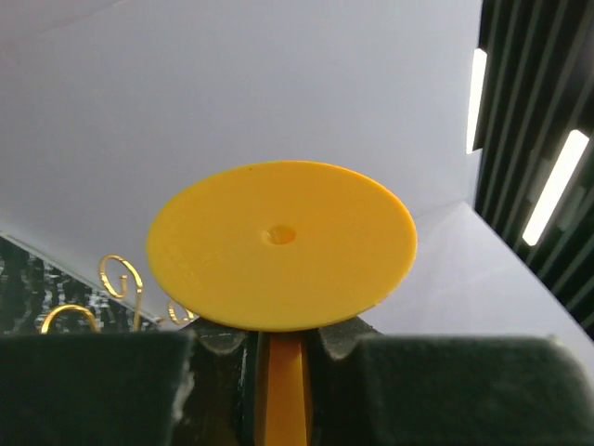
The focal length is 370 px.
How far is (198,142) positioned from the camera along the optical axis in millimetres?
687

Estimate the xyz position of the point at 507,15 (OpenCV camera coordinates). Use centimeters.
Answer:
(138.6, -134.2, 229.2)

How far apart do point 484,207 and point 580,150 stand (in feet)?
4.298

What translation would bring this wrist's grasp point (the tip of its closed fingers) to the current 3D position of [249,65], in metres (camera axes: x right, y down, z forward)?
(-0.067, -0.288, 0.460)

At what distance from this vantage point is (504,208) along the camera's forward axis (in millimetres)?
3125

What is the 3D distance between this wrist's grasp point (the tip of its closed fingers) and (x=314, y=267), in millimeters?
62

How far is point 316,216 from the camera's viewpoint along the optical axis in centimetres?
10.5

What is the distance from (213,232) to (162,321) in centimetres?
109.4

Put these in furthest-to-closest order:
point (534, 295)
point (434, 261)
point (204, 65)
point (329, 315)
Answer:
point (434, 261) > point (534, 295) > point (204, 65) > point (329, 315)

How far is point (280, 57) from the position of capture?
2.019 feet

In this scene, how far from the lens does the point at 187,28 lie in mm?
537

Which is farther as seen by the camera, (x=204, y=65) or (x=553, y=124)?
(x=553, y=124)

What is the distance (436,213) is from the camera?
1.047 metres

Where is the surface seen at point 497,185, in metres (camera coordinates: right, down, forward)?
(1.776, -0.345, 3.098)

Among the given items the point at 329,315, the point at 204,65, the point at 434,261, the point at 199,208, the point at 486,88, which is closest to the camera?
the point at 329,315

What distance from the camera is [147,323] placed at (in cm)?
99.8

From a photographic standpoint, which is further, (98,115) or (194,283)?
(98,115)

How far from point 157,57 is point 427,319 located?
0.778 m

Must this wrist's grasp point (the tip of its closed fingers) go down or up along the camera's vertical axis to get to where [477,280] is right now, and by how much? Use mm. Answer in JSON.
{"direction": "down", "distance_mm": 113}

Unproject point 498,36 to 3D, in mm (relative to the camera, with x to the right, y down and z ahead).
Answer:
(1410, -1276, 2427)

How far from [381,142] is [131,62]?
0.538 metres

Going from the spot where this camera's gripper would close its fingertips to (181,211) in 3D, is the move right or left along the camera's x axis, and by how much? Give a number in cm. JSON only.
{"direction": "left", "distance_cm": 3.0}

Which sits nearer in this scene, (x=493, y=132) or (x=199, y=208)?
(x=199, y=208)

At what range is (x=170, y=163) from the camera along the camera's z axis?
0.701 meters

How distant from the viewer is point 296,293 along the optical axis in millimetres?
83

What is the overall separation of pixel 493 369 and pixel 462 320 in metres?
0.909

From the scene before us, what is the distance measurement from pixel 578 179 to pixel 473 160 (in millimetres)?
1328
